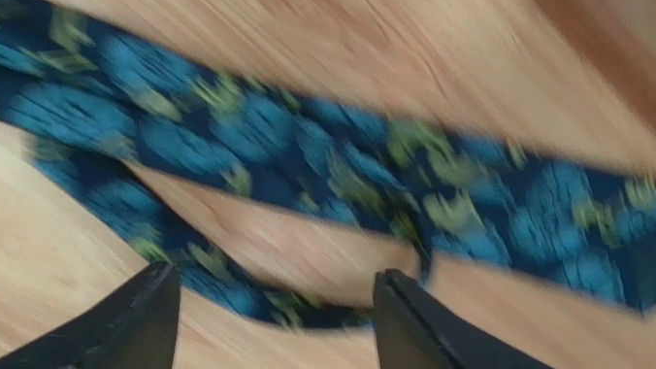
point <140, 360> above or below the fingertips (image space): below
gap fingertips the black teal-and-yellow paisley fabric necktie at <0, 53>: 22.3 centimeters
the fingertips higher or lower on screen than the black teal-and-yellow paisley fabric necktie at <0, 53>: lower
